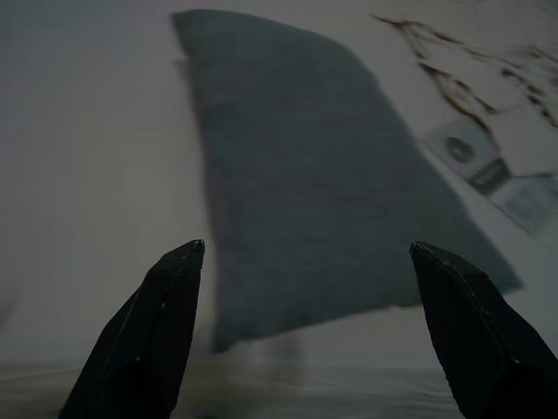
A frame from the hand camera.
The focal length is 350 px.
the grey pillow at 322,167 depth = 32.0 centimeters
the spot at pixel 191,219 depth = 39.9 centimeters
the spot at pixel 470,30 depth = 74.1 centimeters
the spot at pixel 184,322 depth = 9.0 centimeters
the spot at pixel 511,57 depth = 69.3 centimeters
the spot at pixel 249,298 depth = 27.7 centimeters
